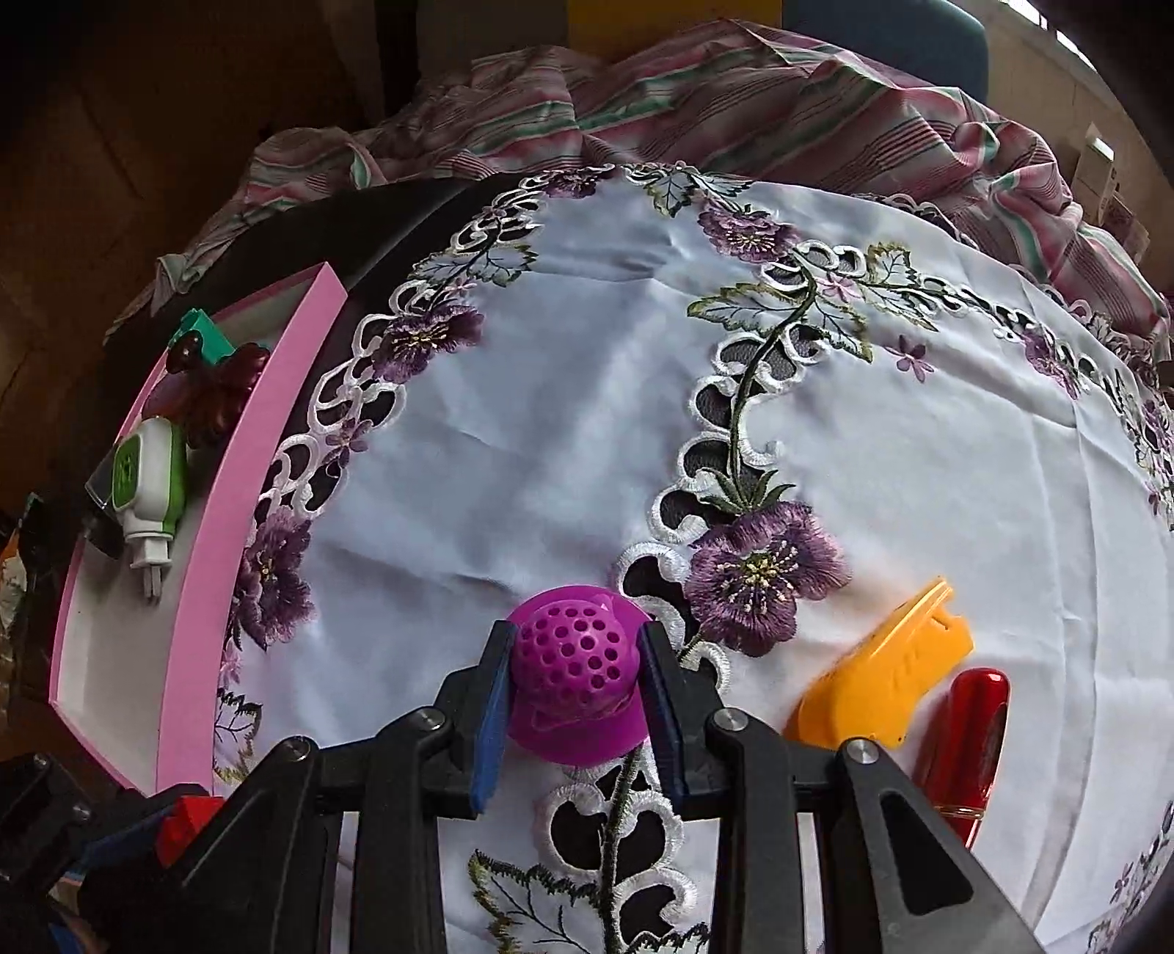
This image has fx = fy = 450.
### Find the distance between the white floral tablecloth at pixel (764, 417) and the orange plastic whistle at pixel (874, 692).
Approximately 0.113 metres.

